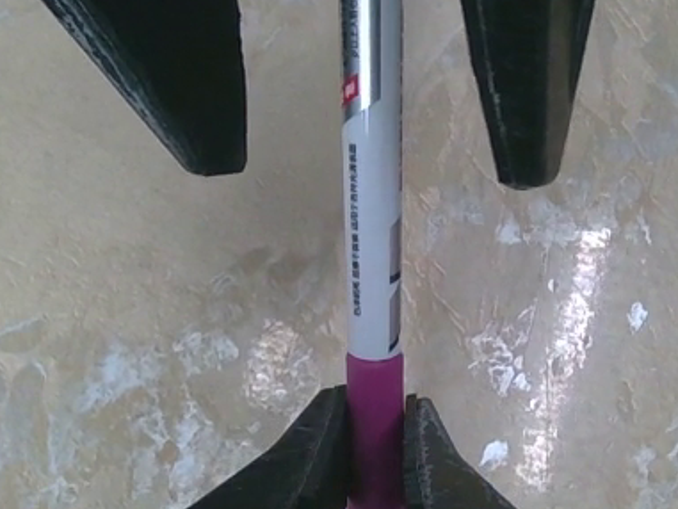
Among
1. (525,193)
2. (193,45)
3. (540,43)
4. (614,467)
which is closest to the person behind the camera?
(540,43)

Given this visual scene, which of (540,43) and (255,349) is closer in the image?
(540,43)

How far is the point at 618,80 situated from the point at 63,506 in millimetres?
246

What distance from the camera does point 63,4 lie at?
0.323ft

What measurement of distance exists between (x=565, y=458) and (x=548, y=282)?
61 millimetres

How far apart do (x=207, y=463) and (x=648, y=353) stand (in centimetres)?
15.7

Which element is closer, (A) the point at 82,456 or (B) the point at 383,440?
(B) the point at 383,440

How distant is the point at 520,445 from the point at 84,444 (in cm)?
14.7

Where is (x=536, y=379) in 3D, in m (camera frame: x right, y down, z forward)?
(0.068, 0.043, 0.233)

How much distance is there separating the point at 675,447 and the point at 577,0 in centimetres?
19.0

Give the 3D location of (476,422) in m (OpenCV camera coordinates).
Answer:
(0.047, 0.058, 0.231)

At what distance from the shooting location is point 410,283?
24.2cm

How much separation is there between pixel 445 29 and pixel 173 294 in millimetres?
138

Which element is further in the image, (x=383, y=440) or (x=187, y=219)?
(x=187, y=219)

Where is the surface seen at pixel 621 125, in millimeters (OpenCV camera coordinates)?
(104, -48, 249)

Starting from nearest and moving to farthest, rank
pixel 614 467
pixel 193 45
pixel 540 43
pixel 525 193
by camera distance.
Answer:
pixel 540 43 → pixel 193 45 → pixel 614 467 → pixel 525 193

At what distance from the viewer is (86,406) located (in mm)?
241

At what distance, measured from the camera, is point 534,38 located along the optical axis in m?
0.077

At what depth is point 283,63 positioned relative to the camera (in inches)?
10.26

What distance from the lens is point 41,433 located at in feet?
0.788

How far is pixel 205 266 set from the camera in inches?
9.76

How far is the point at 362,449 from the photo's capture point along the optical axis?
13.1 centimetres

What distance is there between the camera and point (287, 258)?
0.247 metres
